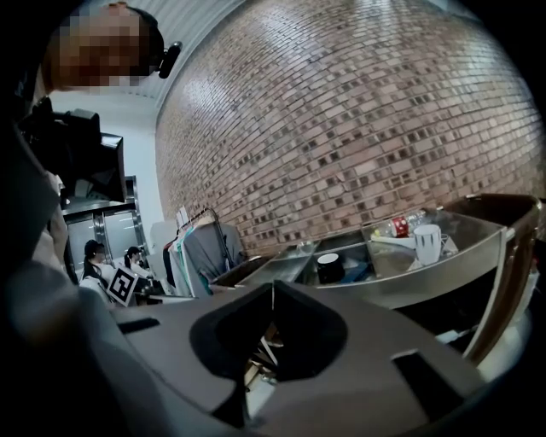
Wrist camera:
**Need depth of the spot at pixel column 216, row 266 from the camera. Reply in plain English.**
The spot at pixel column 216, row 266 lies at roughly 884 millimetres from the camera.

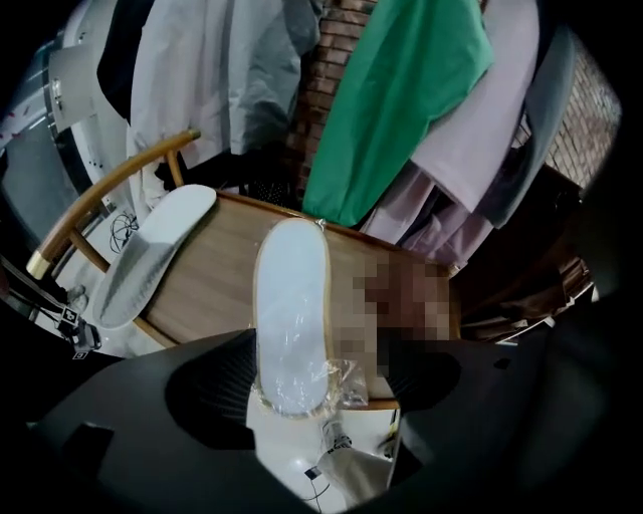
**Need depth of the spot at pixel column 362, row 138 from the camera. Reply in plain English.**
The spot at pixel column 362, row 138 lies at roughly 180 millimetres from the camera.

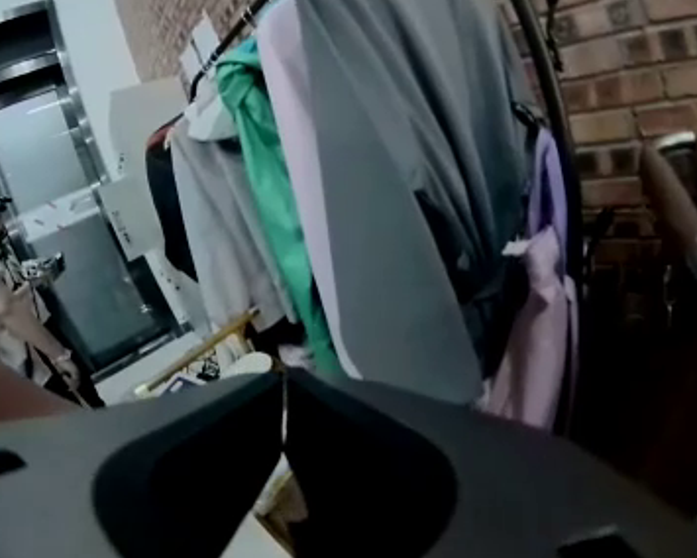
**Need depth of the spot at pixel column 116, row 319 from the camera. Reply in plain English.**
The spot at pixel column 116, row 319 lies at roughly 2141 millimetres from the camera.

